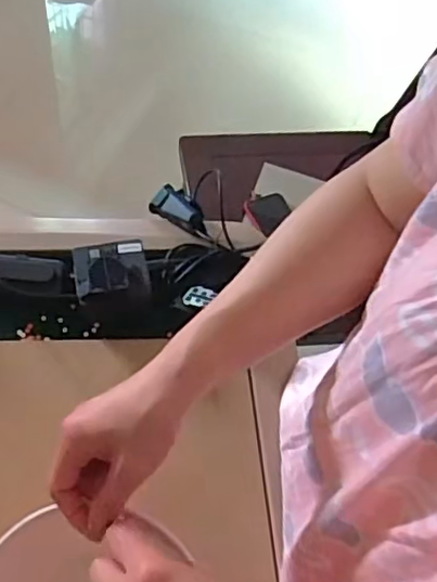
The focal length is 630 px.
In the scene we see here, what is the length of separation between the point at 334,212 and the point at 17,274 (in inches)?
14.36

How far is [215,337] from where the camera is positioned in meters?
0.44

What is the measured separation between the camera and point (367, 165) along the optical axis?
462mm

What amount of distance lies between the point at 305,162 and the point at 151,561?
973 mm

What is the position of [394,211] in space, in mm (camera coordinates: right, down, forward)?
(119, -57, 453)

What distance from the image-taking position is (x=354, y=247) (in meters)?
0.46

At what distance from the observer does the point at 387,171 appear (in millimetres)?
452

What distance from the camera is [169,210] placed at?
73.8 centimetres

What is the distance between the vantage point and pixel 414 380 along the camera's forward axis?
334mm

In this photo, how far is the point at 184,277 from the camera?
0.70m

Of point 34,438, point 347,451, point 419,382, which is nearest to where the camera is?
point 419,382

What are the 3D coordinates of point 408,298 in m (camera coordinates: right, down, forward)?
(0.093, 0.001, 0.339)

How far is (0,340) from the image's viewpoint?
0.65 meters

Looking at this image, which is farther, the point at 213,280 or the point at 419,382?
the point at 213,280

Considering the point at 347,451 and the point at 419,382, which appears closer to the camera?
the point at 419,382

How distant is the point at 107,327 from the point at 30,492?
17.3 cm

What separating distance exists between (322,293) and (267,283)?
40mm

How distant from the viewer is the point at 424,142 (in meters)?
0.37

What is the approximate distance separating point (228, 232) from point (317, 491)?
0.34m

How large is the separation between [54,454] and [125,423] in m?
0.22

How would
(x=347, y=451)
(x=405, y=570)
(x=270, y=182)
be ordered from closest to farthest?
(x=405, y=570), (x=347, y=451), (x=270, y=182)

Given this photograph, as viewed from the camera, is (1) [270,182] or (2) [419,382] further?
(1) [270,182]

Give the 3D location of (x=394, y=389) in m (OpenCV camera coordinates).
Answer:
(0.086, 0.047, 0.352)
